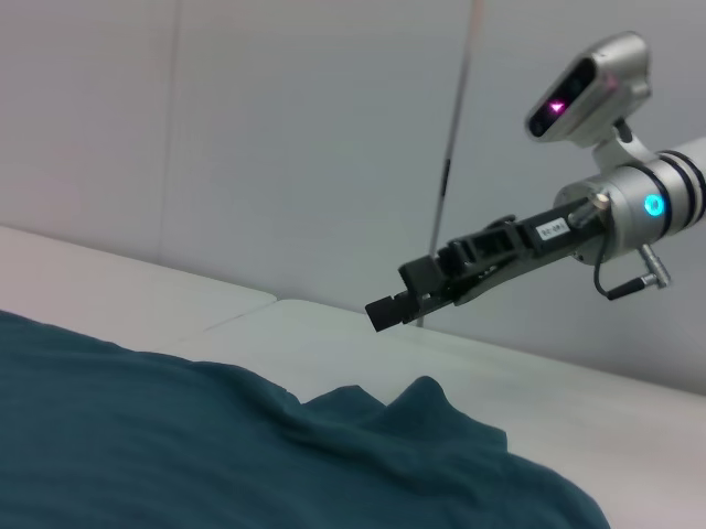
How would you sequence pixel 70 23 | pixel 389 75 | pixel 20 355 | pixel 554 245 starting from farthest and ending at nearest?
pixel 70 23, pixel 389 75, pixel 20 355, pixel 554 245

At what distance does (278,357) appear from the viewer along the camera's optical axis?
653 mm

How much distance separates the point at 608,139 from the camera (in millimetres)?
529

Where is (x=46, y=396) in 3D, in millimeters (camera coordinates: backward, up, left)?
(-497, -93, 219)

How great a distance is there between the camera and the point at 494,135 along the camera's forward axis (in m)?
0.745

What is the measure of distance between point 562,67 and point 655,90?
9.5cm

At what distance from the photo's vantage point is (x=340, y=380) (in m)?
0.615

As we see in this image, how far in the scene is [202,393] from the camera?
530mm

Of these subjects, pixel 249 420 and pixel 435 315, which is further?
pixel 435 315

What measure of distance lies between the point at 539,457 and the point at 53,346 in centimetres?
41.4

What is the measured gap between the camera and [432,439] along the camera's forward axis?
49.9 cm

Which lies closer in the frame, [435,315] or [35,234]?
[435,315]

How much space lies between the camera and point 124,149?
3.053ft

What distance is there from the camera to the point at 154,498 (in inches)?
15.29

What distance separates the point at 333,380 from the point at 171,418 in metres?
0.171

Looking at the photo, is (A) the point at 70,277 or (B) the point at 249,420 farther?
(A) the point at 70,277

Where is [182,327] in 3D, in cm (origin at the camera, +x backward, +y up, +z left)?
(-69.5, -6.1, 16.8)

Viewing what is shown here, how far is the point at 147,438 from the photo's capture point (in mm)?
454

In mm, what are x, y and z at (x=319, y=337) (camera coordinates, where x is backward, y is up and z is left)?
(-726, -75, 28)

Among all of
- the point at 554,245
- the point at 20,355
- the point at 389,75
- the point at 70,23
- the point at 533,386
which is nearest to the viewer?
the point at 554,245

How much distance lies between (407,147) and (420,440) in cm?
39.4

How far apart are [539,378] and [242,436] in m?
0.351

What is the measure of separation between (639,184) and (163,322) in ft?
1.545
